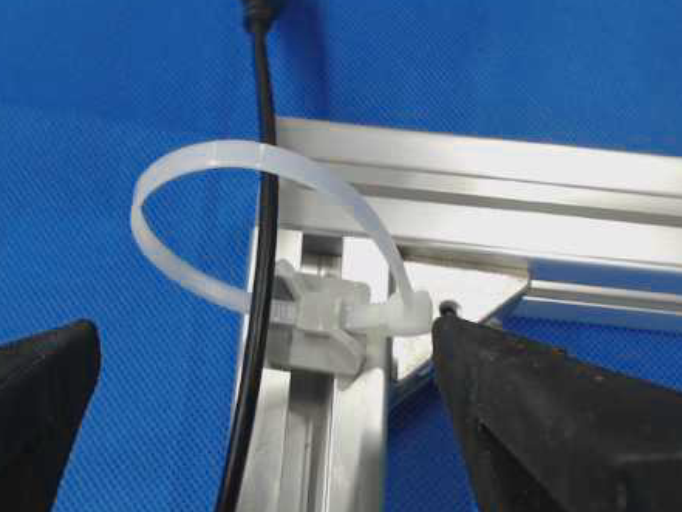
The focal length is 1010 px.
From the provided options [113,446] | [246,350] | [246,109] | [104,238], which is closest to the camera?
[246,350]

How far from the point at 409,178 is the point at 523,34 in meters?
0.08

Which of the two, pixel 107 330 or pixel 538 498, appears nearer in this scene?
pixel 538 498

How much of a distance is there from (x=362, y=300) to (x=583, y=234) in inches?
2.00

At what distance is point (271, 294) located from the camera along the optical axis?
18.8 cm

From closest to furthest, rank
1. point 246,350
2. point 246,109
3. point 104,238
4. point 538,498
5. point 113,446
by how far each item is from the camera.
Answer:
point 538,498 < point 246,350 < point 113,446 < point 104,238 < point 246,109

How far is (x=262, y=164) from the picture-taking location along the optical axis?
0.14 m

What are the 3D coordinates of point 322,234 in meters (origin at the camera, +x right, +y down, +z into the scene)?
(-0.004, -0.004, 0.204)

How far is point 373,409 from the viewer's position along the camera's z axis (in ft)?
0.61

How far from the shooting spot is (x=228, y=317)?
0.22m

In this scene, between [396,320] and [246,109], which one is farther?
[246,109]

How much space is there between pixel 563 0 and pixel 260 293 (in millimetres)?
146

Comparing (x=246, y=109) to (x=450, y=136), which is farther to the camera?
(x=246, y=109)

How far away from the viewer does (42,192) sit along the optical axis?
234mm

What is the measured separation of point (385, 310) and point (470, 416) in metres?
0.05

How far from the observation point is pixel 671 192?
0.22m

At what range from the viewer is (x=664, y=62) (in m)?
0.28

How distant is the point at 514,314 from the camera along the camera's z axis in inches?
8.99

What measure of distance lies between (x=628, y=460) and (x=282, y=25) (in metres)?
0.20

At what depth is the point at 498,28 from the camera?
27.5 cm

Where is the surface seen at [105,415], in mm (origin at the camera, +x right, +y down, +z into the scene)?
(-50, 34, 209)

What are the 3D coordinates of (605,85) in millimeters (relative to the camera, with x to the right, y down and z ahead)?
(69, -44, 269)
